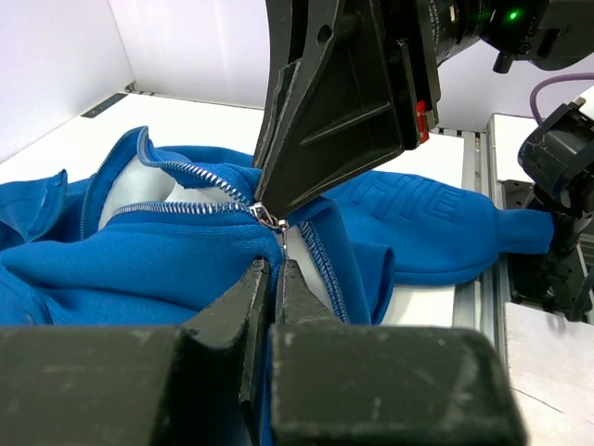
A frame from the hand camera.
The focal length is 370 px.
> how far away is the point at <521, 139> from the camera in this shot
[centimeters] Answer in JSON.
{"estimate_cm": 57.1}
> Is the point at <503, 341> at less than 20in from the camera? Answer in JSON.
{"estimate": true}
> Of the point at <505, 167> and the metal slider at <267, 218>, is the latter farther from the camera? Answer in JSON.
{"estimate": false}
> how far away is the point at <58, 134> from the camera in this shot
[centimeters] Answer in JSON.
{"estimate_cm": 65.6}
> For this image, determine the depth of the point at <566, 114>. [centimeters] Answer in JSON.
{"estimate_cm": 33.5}
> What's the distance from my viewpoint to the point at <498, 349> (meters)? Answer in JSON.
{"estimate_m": 0.337}
